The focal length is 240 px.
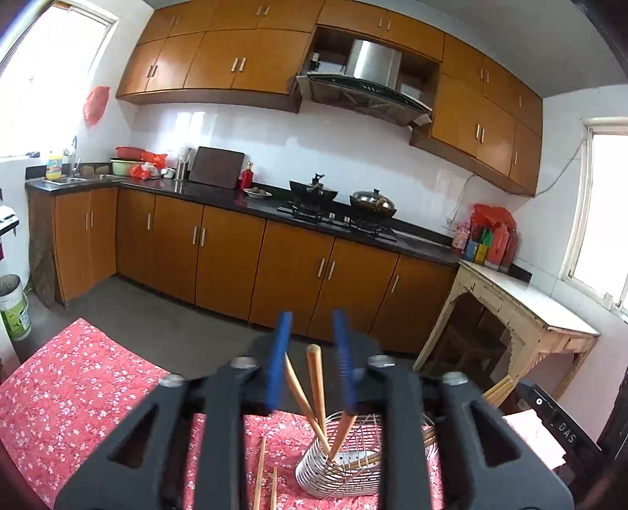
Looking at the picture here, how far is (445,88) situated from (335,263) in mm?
1417

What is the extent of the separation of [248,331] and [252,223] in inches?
26.91

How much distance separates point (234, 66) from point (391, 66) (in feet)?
3.48

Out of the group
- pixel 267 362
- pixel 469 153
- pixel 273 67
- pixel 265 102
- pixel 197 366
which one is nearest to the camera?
pixel 267 362

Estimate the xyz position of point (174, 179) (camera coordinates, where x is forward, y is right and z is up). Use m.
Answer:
(1.660, -1.127, 0.614)

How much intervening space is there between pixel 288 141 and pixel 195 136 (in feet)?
2.68

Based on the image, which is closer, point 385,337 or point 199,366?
point 199,366

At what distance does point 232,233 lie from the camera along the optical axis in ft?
4.27

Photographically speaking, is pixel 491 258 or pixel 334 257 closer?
pixel 334 257

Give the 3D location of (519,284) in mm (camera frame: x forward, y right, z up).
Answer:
(1071, 1245, -181)

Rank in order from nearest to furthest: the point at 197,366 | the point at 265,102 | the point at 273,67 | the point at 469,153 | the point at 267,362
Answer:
the point at 267,362
the point at 197,366
the point at 273,67
the point at 469,153
the point at 265,102

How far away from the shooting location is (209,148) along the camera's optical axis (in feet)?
5.46

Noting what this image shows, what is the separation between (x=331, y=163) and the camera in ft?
5.66

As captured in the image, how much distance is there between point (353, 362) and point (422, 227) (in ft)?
6.44

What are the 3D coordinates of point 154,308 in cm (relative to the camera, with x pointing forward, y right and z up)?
(131.5, -105.0, -34.9)

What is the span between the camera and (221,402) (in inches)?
2.26

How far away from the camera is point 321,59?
1.46 meters

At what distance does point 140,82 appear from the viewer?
119.1 centimetres

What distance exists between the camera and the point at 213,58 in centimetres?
116.4

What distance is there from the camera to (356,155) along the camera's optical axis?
1702 millimetres

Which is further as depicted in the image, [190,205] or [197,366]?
[190,205]

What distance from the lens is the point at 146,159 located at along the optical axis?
1.55 meters

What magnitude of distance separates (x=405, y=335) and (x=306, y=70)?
1.97 meters
